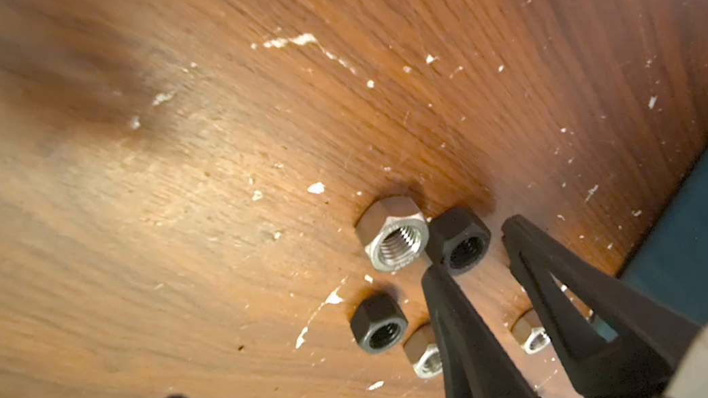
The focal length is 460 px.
How wide does the black nut located at (379, 323) measure? A rough figure will do.
2 centimetres
how far away is the black nut located at (379, 323) from the camera in this shot
A rough figure will do.
19 centimetres
